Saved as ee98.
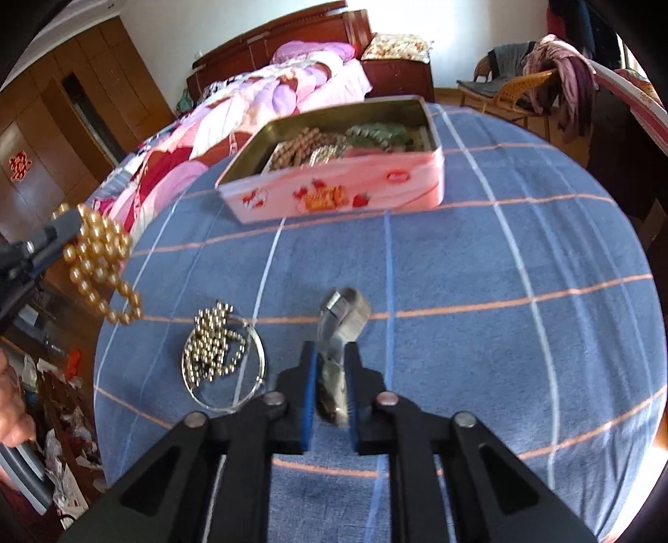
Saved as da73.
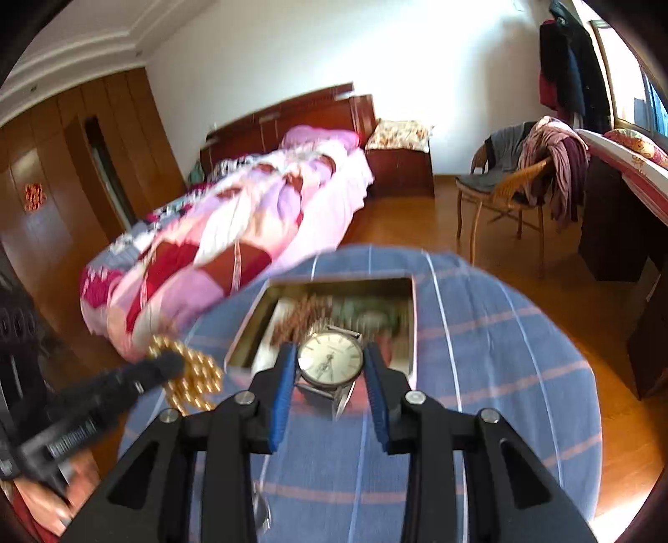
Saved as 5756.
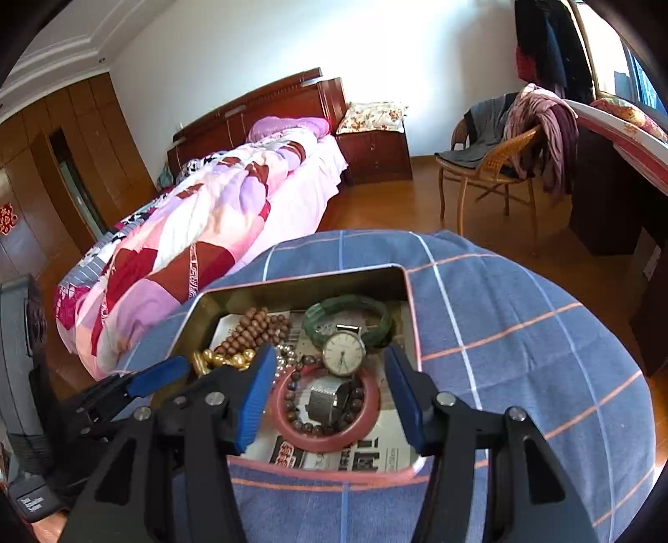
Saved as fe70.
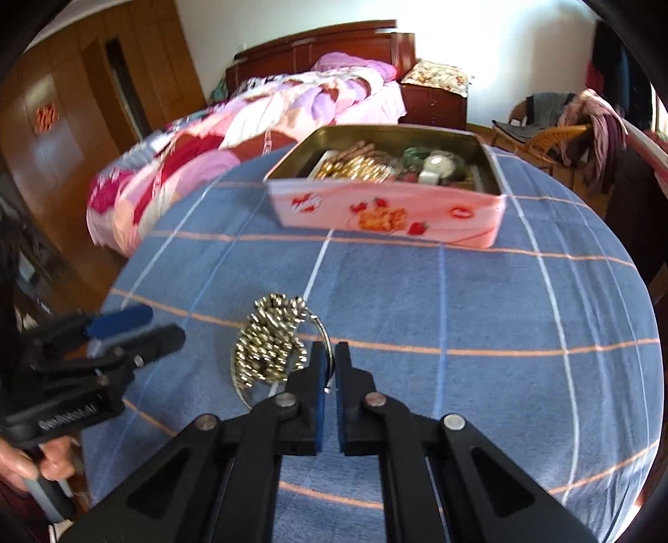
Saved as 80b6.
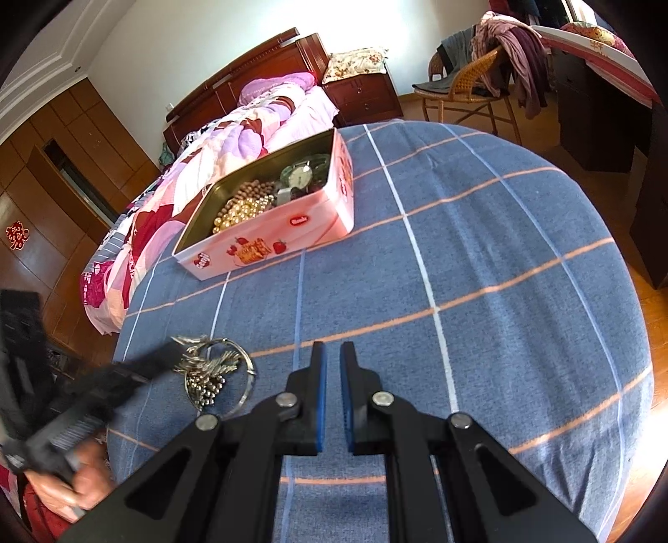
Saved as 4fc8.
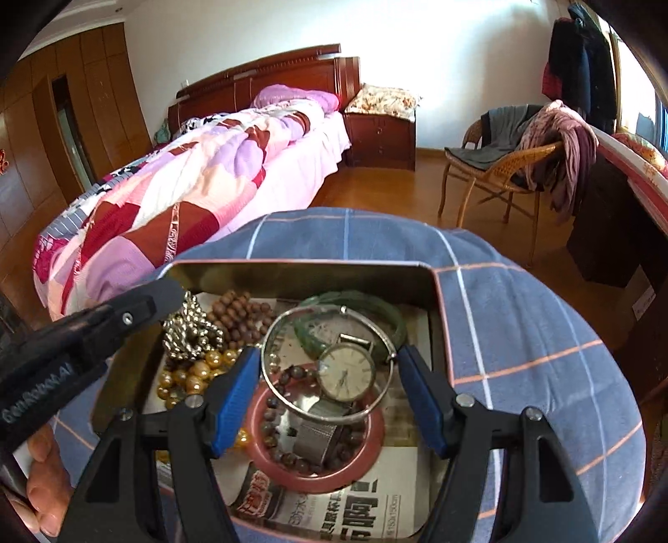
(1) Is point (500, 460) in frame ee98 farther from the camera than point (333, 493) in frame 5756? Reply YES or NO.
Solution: NO
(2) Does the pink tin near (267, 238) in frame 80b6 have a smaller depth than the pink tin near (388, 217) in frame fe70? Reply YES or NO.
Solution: NO
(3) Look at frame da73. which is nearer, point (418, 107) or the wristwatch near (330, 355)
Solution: the wristwatch near (330, 355)
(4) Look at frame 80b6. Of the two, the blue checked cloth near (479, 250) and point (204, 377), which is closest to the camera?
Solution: the blue checked cloth near (479, 250)
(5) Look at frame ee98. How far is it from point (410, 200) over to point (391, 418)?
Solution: 160 millimetres
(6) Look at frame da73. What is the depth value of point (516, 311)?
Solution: 242 millimetres
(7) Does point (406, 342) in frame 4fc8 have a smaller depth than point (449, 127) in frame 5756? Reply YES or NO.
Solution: YES
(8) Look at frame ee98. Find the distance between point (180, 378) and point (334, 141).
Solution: 293 millimetres
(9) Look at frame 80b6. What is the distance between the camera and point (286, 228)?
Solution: 206 millimetres
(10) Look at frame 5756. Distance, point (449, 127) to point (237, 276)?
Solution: 2319 millimetres
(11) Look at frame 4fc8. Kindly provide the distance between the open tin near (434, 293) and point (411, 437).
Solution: 83 millimetres
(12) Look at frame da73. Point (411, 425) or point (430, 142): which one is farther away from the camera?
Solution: point (430, 142)
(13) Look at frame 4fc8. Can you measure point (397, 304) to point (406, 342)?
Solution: 29 millimetres
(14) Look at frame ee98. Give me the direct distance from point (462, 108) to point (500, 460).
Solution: 376 millimetres
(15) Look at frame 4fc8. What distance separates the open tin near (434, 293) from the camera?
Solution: 137 millimetres
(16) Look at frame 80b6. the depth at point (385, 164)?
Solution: 247 millimetres
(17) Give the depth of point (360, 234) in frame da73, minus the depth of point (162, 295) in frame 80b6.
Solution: 1418 millimetres
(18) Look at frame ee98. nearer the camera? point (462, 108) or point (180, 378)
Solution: point (180, 378)
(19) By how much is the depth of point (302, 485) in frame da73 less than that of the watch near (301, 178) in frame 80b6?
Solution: 81 millimetres
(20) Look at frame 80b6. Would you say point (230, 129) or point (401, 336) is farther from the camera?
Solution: point (230, 129)
